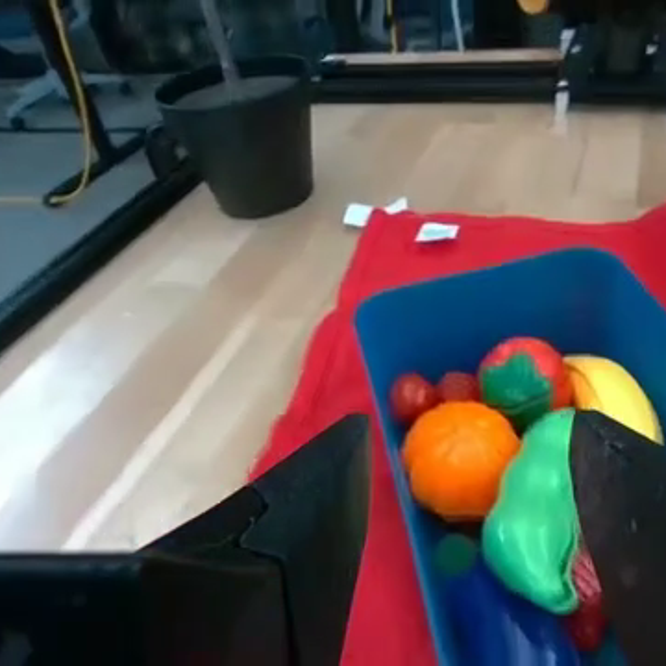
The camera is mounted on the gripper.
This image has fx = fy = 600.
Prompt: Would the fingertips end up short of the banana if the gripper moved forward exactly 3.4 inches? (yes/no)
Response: yes

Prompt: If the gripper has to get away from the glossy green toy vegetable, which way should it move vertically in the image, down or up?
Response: up

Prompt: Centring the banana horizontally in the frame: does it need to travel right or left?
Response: left

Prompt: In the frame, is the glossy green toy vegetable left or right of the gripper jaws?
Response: right

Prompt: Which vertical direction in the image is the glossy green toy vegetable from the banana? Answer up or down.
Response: down

